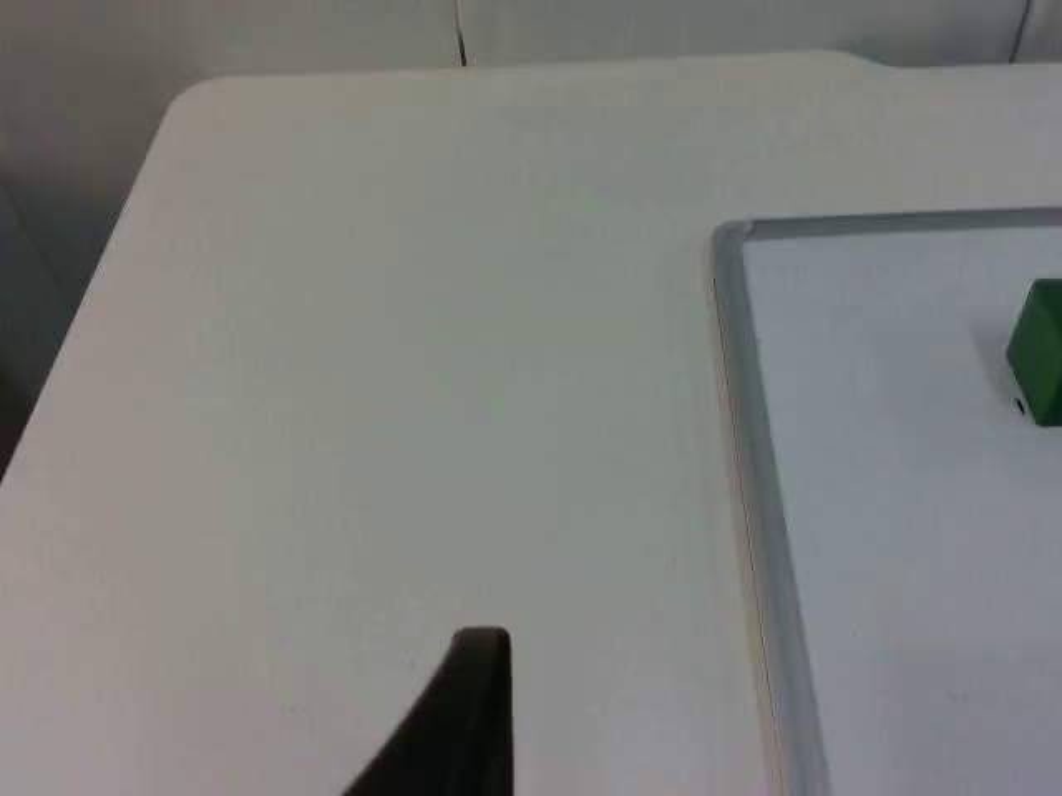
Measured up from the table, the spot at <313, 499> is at 0 cm.
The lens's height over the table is 39 cm.
